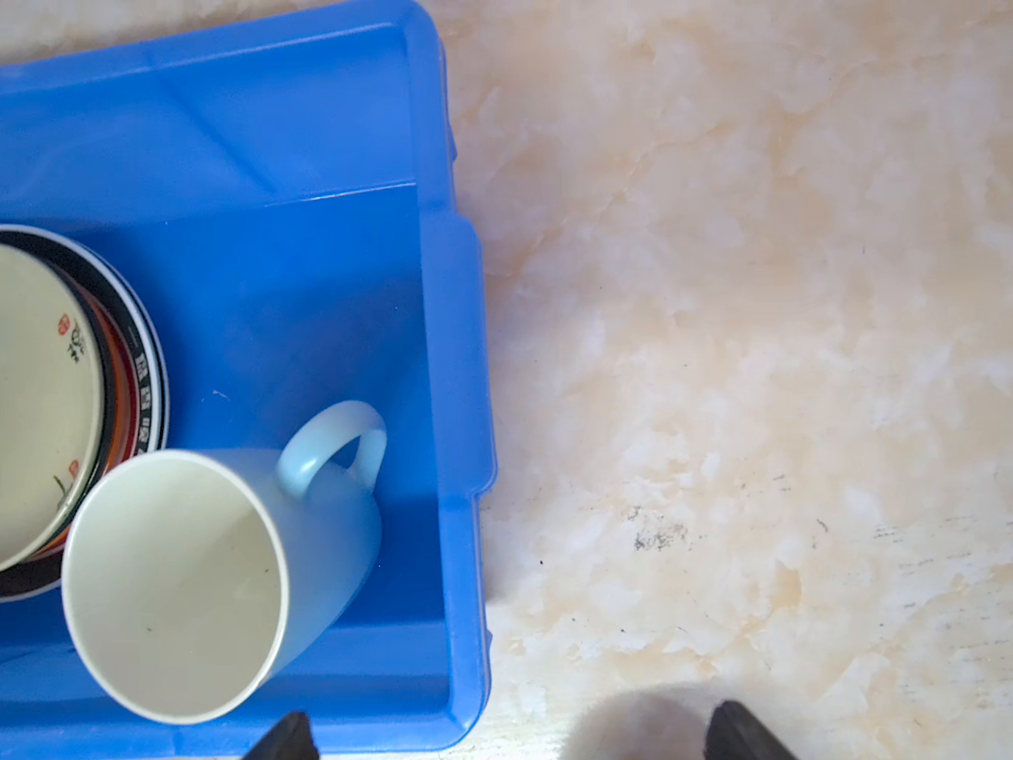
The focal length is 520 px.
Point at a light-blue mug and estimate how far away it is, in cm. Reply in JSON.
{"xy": [155, 578], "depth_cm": 20.1}
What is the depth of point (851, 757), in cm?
24.5
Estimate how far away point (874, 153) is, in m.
0.256
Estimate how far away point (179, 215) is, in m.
0.289
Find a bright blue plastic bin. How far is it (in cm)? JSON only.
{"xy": [242, 155], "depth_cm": 24.9}
